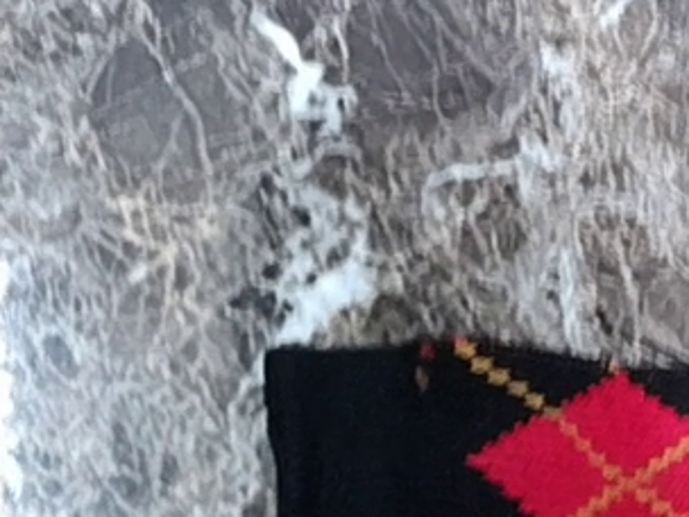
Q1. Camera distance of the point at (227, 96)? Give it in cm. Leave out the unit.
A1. 14.2

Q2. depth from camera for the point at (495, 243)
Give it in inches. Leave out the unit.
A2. 5.3

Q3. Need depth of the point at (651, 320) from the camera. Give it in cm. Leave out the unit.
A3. 13.3

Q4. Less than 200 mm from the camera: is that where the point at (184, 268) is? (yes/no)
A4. Yes

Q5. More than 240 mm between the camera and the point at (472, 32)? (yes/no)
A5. No

